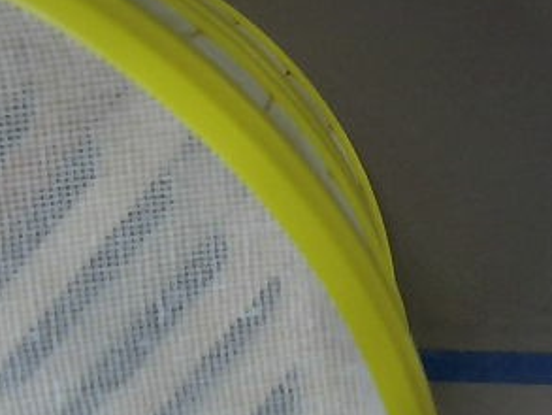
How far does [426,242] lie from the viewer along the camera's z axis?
0.246 meters

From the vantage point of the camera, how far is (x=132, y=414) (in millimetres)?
171

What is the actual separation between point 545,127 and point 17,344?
0.147 metres

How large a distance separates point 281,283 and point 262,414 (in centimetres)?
2.6

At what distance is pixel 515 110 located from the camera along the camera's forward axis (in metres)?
0.235

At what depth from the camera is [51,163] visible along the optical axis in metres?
0.161

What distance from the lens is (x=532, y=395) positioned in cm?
25.5

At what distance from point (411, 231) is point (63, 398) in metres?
0.111

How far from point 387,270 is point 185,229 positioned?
0.145 ft

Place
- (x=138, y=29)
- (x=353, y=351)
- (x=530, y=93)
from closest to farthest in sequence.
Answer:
(x=138, y=29)
(x=353, y=351)
(x=530, y=93)

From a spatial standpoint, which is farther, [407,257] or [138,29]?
[407,257]

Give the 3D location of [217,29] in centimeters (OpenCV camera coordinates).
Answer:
(-0.9, -2.8, 13.8)

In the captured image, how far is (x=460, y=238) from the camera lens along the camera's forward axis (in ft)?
0.802

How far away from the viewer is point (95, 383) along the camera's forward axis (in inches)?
6.73

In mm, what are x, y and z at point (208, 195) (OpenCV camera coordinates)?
(-12, -2, 158)

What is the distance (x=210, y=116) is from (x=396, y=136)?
130 mm

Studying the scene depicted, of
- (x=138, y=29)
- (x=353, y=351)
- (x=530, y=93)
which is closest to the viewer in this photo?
(x=138, y=29)

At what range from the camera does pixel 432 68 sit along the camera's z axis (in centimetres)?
23.4

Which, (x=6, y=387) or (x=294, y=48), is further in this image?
(x=294, y=48)

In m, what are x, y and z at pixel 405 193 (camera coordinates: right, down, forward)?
(0.036, -0.004, 0.242)

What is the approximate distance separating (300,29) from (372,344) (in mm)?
127

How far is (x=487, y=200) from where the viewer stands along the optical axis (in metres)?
0.241

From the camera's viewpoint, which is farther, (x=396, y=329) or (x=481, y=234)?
(x=481, y=234)
